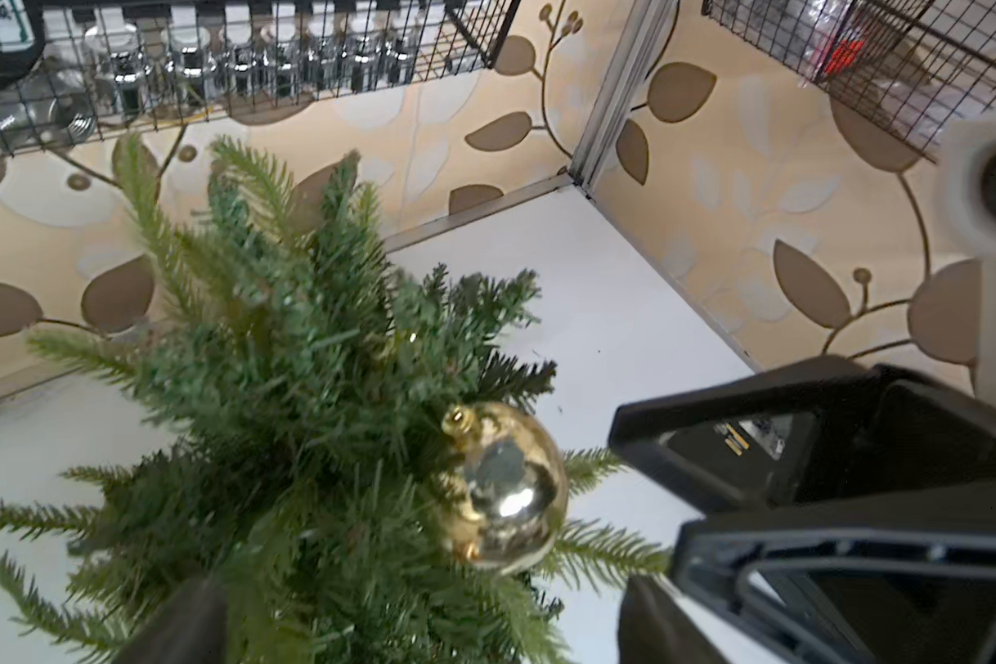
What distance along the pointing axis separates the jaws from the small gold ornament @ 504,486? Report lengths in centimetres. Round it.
The small gold ornament @ 504,486 is 8 centimetres ahead.

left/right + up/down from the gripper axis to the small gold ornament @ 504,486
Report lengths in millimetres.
Shift 28 millimetres to the right and 52 millimetres down.

